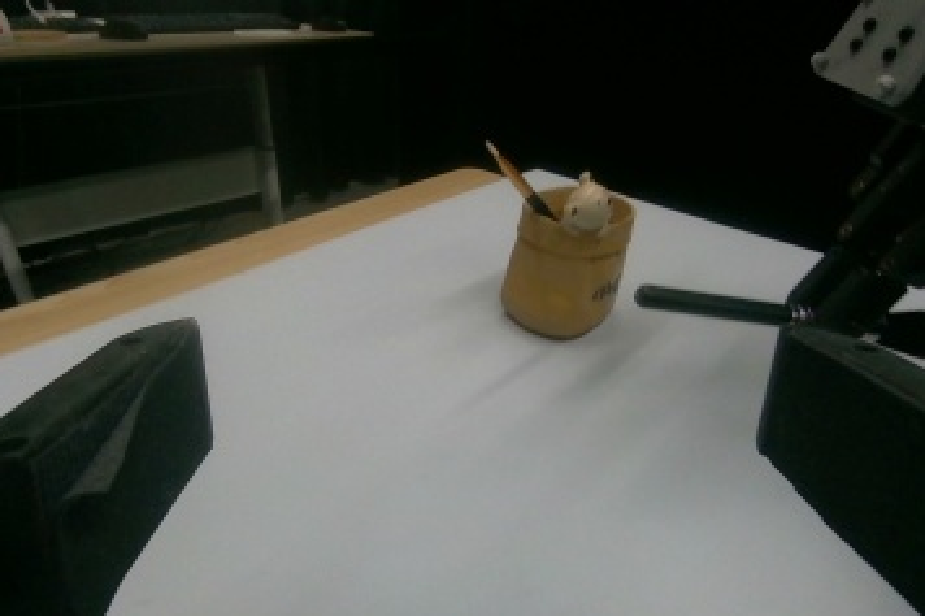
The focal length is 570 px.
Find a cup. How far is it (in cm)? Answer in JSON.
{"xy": [565, 266], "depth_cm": 34.4}
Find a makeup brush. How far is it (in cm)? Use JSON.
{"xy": [910, 331], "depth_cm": 26.6}
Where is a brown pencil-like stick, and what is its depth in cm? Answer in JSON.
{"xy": [507, 167], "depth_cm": 32.8}
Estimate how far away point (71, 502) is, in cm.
5.9
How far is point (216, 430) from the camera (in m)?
0.29
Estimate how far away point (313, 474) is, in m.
0.27
